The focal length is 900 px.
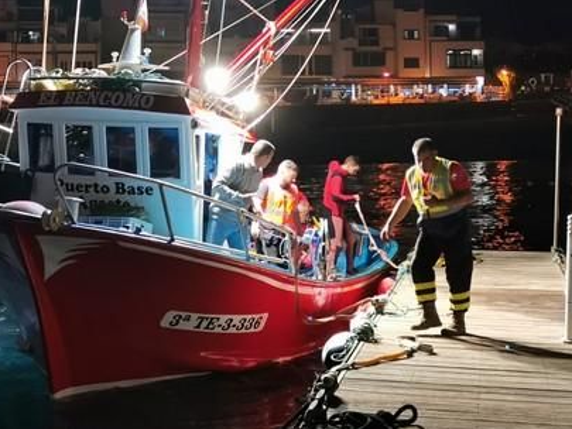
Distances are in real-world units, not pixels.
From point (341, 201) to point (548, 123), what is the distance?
168 feet

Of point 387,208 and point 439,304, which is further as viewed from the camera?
point 387,208

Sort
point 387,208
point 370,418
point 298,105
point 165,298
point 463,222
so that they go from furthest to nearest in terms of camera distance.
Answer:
1. point 298,105
2. point 387,208
3. point 165,298
4. point 463,222
5. point 370,418

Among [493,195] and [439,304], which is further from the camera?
[493,195]

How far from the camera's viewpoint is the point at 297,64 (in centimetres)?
6377

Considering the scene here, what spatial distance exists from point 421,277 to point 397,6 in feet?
202

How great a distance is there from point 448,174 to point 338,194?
16.0 ft

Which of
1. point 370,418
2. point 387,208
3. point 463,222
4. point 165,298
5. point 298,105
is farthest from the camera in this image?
point 298,105

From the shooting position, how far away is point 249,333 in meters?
10.9

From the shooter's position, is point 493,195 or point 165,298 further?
point 493,195

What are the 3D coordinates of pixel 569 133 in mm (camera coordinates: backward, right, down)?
(-61446, 19855, -5654)

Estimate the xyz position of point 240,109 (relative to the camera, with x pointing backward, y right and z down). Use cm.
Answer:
(-1324, -67, -156)

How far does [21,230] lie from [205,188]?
2984 mm

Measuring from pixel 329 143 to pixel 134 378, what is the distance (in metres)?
45.4

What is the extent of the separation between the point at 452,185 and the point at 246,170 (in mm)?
3594

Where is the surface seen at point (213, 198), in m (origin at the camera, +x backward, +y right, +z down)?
(-10.61, -0.84, -0.19)

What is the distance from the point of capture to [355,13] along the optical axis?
68.2 m

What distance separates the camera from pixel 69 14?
2645 inches

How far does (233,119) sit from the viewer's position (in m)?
12.8

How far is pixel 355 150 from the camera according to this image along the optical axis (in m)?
55.0

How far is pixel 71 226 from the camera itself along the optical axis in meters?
9.23

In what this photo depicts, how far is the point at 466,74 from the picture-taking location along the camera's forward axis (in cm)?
6802

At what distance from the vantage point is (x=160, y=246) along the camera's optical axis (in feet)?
31.3
